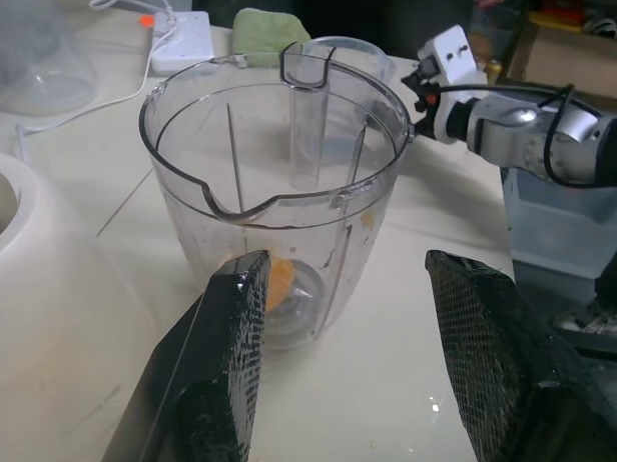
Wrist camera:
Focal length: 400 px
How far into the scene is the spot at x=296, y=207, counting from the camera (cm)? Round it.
Maybe 15 cm.
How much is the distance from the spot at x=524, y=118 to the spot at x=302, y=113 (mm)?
My estimate is 224 mm.
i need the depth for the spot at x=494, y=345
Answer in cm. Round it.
7 cm from the camera.
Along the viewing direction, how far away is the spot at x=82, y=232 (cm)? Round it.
20 cm, roughly.
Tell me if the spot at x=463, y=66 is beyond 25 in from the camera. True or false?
False.
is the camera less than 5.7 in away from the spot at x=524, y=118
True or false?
False.
